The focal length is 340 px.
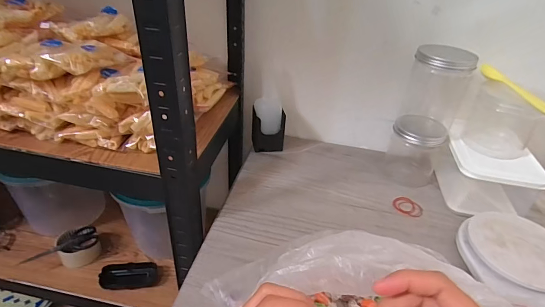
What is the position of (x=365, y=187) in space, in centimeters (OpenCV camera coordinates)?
(17.1, 6.2, 62.5)

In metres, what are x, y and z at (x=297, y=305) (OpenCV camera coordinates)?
(0.016, 0.098, 0.218)

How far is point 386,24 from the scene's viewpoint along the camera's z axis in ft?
1.982

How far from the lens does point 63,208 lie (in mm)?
853

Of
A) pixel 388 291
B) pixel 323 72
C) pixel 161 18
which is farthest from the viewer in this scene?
pixel 323 72

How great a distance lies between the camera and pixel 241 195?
572mm

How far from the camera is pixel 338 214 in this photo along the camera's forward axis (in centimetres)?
55.2

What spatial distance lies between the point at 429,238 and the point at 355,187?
0.151 meters

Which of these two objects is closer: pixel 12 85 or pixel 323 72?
pixel 12 85

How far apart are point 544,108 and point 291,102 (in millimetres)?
419

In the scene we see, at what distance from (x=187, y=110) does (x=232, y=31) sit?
0.286 metres

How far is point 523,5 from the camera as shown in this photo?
54.3 centimetres

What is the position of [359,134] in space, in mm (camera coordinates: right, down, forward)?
(187, -40, 725)

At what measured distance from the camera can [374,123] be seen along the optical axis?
2.311ft

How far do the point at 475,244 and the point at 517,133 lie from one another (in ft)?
0.855

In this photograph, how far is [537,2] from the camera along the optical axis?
539mm

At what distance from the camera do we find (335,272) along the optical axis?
11.60 inches

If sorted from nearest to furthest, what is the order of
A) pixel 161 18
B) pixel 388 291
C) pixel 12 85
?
1. pixel 388 291
2. pixel 161 18
3. pixel 12 85

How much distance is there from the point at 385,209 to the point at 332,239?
26.3 centimetres

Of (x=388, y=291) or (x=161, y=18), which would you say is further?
(x=161, y=18)

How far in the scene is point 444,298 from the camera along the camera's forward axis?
191mm

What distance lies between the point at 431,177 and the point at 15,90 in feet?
2.312

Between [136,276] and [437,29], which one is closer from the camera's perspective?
[437,29]
